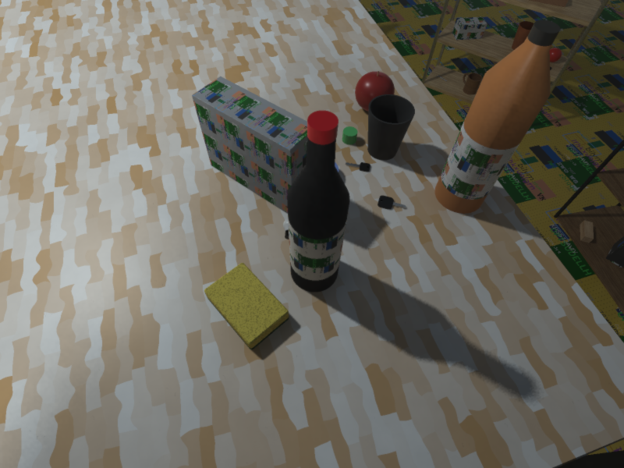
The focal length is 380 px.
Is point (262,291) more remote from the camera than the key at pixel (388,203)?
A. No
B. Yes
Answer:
A
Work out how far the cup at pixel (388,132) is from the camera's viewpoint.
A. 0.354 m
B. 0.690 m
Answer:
B
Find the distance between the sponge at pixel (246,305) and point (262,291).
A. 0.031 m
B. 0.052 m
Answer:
A
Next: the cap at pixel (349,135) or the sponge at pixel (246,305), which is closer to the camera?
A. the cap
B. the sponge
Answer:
B
